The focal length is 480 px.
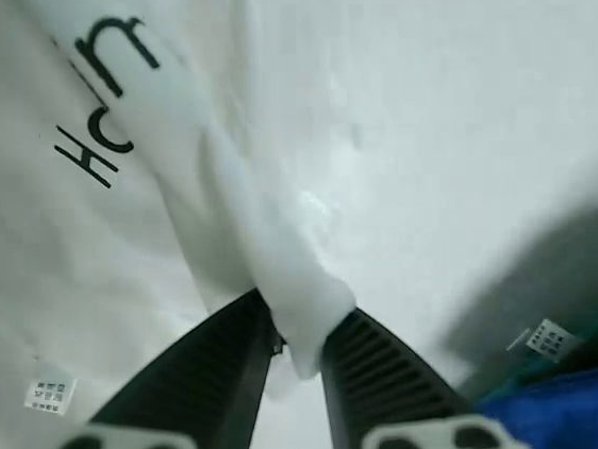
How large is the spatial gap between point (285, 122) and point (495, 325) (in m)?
0.113

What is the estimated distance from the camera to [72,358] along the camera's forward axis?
0.217 m

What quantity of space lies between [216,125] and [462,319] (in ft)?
0.387

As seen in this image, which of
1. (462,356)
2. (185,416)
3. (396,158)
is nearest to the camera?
(185,416)

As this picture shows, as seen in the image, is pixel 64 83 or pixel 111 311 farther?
pixel 111 311

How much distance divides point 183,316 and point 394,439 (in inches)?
5.47

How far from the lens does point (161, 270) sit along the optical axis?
0.622ft

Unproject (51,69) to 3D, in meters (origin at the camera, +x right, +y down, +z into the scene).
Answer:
(-0.078, -0.049, 0.156)

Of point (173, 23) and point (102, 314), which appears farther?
point (102, 314)

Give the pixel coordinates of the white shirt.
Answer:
[238,199]

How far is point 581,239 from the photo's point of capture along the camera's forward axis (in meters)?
0.165

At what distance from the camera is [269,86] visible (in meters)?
0.151

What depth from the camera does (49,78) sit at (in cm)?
15.8

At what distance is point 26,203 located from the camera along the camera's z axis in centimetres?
18.2

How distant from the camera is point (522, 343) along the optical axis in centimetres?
18.7

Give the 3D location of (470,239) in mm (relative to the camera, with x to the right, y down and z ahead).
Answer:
(61, 6, 169)

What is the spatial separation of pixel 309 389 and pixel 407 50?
0.145m

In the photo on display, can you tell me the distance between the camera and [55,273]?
19.6cm
